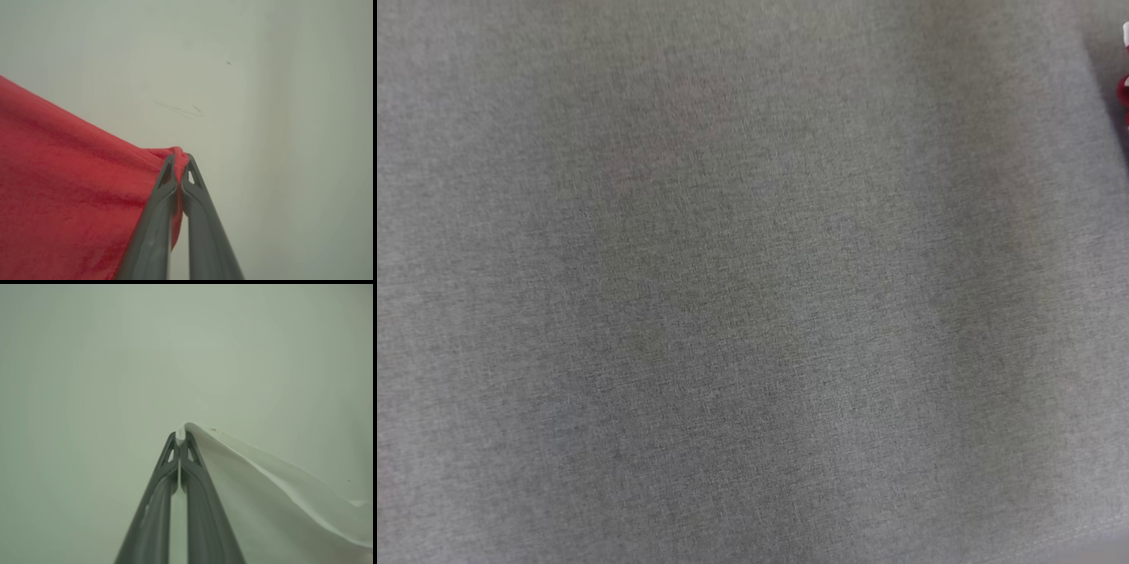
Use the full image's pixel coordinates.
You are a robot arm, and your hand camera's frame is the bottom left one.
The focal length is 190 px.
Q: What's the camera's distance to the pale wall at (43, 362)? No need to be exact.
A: 33 centimeters.
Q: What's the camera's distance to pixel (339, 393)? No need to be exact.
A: 47 centimeters.
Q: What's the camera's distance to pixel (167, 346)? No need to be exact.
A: 40 centimeters.
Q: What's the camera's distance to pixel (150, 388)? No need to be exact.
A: 37 centimeters.
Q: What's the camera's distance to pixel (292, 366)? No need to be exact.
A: 47 centimeters.
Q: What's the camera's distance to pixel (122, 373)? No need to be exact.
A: 36 centimeters.
